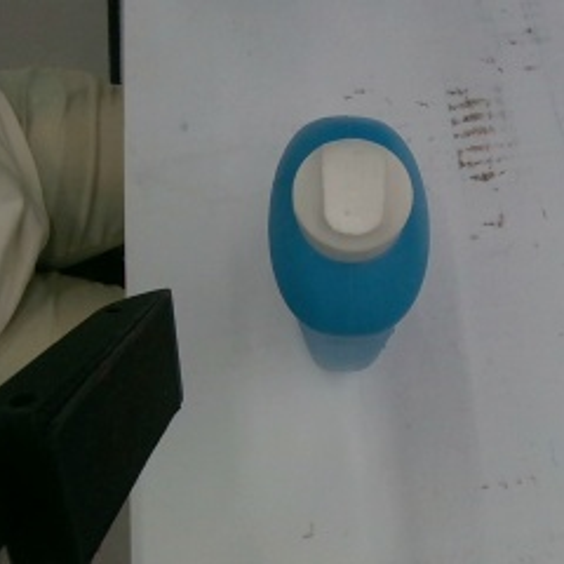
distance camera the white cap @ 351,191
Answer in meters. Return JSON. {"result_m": 0.129}
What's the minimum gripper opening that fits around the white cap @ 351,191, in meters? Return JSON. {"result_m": 0.032}
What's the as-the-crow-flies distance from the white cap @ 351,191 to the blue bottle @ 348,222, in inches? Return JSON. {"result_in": 0.3}
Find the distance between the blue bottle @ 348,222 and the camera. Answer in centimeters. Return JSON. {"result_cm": 12.9}
